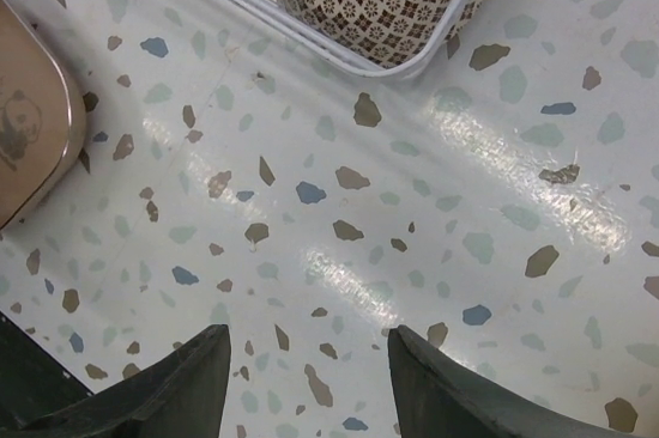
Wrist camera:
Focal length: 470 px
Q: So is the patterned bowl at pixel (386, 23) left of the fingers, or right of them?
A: right
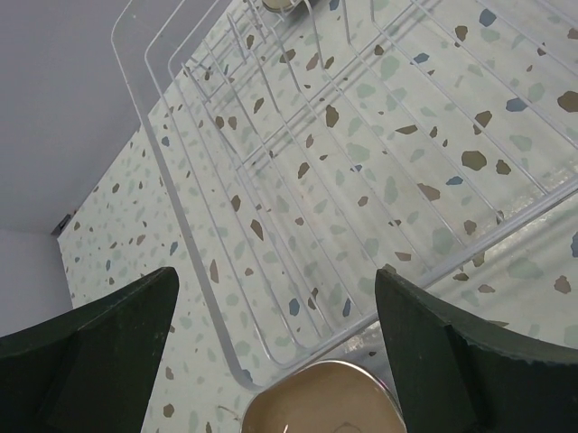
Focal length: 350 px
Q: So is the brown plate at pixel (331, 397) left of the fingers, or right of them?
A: right
